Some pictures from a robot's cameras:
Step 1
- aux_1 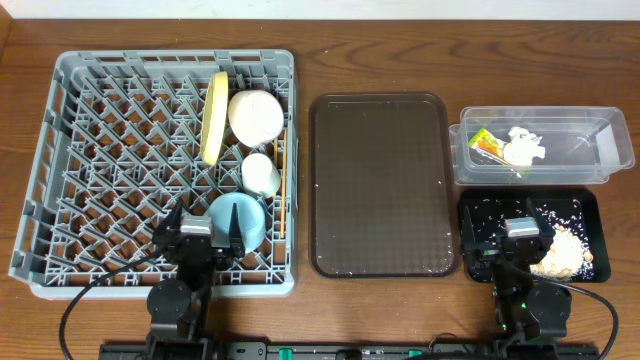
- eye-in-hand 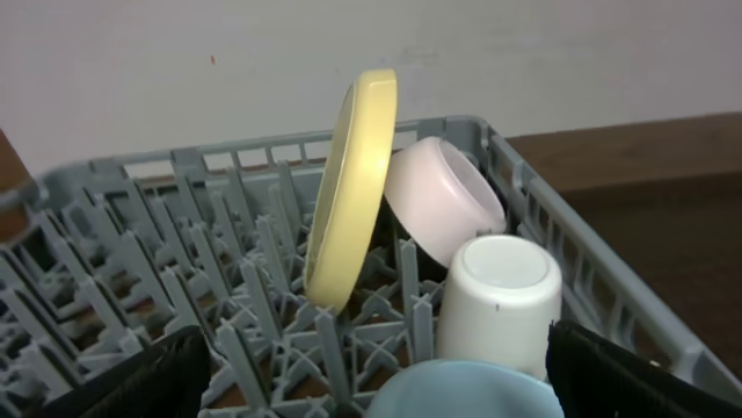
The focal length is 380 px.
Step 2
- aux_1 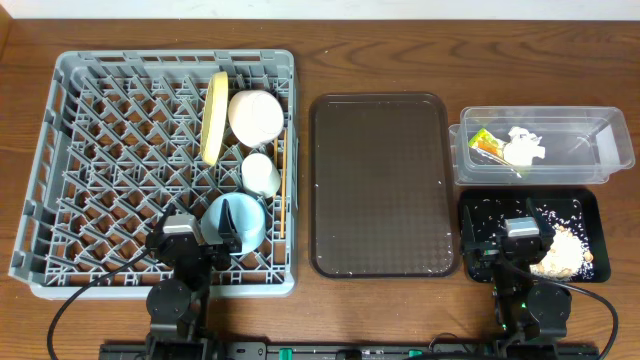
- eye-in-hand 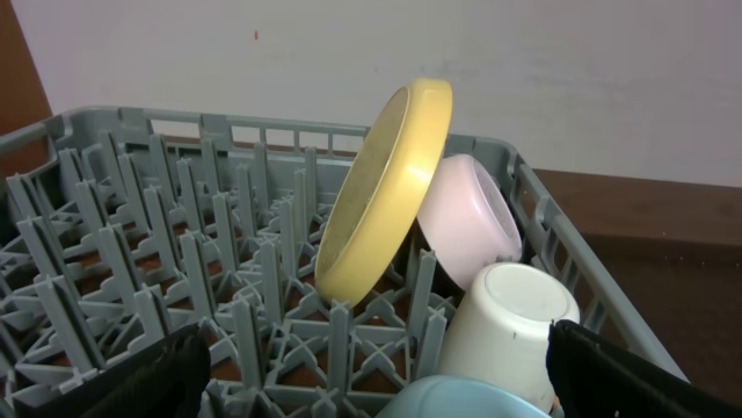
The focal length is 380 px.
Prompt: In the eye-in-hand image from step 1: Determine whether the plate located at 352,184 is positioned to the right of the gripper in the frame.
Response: Nope.

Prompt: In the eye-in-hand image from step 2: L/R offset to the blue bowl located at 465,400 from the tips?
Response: Right 3.6 centimeters.

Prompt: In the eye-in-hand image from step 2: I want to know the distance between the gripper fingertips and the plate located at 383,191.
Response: 11.8 centimeters.

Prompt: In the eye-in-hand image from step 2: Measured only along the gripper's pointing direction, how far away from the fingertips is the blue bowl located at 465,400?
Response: 2.7 centimeters.

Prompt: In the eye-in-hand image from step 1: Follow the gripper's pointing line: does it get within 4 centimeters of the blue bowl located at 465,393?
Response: Nope.

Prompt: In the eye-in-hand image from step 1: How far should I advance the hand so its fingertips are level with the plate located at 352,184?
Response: 11.3 centimeters.

